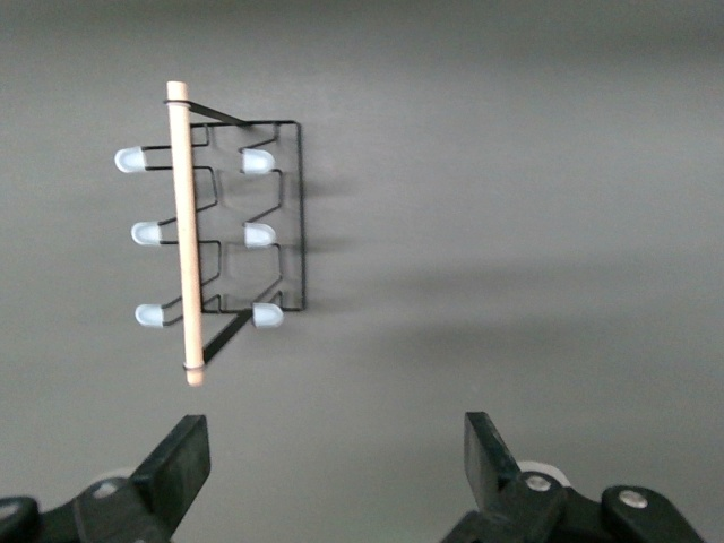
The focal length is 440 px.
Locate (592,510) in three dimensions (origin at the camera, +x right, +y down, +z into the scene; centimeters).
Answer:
(5.3, 5.5, 10.2)

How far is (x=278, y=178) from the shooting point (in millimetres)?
517

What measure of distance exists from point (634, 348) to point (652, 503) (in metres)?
0.536

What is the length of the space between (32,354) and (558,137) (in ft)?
2.344

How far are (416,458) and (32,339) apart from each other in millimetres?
532

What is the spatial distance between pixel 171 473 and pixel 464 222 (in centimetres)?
45.1

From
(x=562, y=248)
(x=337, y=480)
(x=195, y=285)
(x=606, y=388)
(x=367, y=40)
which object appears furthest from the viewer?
(x=337, y=480)

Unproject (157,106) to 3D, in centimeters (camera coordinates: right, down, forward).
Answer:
(-24.0, -19.6, 50.4)

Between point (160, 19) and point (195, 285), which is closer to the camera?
point (195, 285)

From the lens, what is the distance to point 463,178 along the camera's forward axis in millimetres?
511

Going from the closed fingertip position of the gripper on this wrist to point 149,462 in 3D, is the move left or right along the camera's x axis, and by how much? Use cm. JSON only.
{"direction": "left", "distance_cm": 4.9}

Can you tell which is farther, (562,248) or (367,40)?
(562,248)

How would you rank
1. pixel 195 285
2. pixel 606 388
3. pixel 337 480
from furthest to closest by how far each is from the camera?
pixel 337 480, pixel 606 388, pixel 195 285

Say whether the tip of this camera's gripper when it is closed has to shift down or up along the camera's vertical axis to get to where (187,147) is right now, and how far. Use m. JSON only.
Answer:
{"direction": "up", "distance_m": 0.163}

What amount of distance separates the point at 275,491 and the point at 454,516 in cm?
25.2

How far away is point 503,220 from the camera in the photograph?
1.708 ft

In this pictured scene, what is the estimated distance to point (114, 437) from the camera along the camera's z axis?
1.955 feet

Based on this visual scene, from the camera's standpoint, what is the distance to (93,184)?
524mm

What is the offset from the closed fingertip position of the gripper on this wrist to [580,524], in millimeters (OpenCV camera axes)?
(59, -6, -65)

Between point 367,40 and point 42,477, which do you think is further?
point 42,477

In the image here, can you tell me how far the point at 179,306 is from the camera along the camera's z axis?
0.555 m

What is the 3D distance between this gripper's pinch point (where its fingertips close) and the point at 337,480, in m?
0.489

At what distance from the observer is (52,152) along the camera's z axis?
0.517 m

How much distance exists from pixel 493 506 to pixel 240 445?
1.835ft

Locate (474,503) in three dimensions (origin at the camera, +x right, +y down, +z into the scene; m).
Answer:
(0.151, 0.315, 0.603)

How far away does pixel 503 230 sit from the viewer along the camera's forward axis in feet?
1.715

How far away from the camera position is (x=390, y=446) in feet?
1.927
